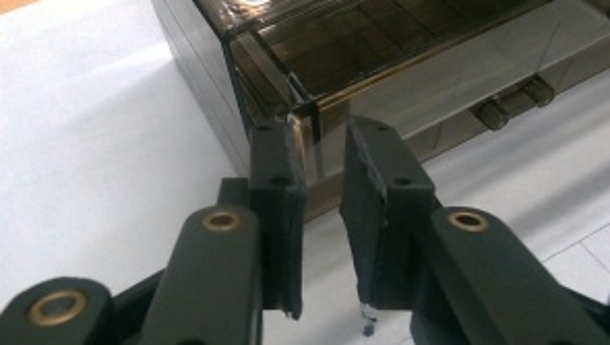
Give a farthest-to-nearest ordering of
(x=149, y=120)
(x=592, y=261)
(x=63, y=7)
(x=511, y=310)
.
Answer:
1. (x=63, y=7)
2. (x=149, y=120)
3. (x=592, y=261)
4. (x=511, y=310)

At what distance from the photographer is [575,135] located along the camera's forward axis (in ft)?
0.68

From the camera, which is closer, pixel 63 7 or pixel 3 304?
pixel 3 304

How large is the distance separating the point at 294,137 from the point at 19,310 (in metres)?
0.07

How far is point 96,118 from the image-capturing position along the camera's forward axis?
0.23m

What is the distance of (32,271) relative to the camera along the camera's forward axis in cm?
18.5

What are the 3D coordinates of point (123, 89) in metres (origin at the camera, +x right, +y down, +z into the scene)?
(-0.099, -0.045, 0.244)

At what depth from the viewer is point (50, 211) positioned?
20.1 cm

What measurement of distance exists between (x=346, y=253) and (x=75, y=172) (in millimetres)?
136

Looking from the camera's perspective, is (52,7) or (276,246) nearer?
(276,246)

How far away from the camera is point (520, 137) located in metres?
0.21

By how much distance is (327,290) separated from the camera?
0.568 ft

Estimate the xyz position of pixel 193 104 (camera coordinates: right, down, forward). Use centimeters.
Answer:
(-5.8, -3.5, 23.5)

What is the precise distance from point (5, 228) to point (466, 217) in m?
0.20

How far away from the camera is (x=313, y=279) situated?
6.94 inches

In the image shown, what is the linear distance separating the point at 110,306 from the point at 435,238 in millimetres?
53

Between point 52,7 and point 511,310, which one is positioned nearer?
point 511,310

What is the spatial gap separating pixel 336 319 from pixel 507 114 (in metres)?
0.11

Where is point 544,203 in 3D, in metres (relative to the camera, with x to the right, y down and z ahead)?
(0.100, 0.013, 0.190)

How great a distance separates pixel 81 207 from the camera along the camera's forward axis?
20.2 cm

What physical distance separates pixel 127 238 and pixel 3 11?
247 millimetres

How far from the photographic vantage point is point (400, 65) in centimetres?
11.8

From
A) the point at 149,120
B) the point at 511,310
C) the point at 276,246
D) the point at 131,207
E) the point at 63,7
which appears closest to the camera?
the point at 511,310
